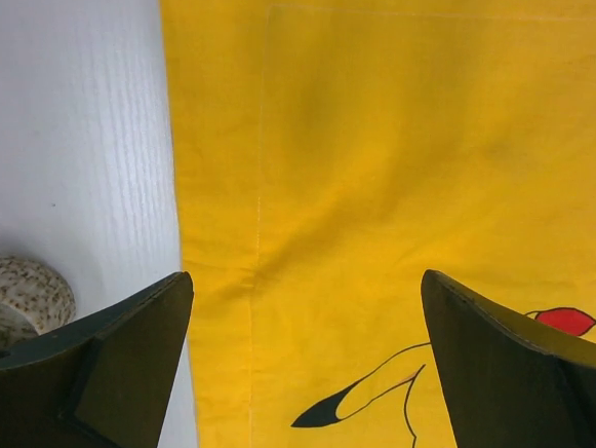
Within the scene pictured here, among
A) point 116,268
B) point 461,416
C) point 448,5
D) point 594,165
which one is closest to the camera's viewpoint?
point 461,416

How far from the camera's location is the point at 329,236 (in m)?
0.229

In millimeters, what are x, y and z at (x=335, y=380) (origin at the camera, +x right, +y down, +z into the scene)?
(27, 112, 284)

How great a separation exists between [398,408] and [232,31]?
27.7cm

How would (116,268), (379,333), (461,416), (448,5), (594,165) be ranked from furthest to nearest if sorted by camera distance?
1. (379,333)
2. (116,268)
3. (594,165)
4. (448,5)
5. (461,416)

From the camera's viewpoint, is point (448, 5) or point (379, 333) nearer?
point (448, 5)

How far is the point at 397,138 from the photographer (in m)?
0.204

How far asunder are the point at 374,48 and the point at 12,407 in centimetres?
18.3

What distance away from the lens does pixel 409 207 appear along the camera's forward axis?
0.725 feet

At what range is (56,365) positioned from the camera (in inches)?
2.79

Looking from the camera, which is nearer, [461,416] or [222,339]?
[461,416]

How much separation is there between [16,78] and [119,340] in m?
0.166

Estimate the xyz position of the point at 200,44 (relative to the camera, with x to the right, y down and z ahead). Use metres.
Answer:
(-0.045, -0.082, 0.184)

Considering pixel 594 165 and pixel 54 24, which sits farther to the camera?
pixel 594 165

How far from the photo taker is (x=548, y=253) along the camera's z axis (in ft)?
0.772

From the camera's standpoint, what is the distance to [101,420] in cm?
8.5

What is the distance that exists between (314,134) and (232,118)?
42mm

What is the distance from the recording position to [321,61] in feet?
0.615

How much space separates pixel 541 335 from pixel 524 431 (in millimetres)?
20

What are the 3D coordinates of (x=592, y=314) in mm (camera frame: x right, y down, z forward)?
(193, 60, 257)

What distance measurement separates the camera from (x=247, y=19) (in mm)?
178

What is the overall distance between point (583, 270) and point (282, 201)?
190mm

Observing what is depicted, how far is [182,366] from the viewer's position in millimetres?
279
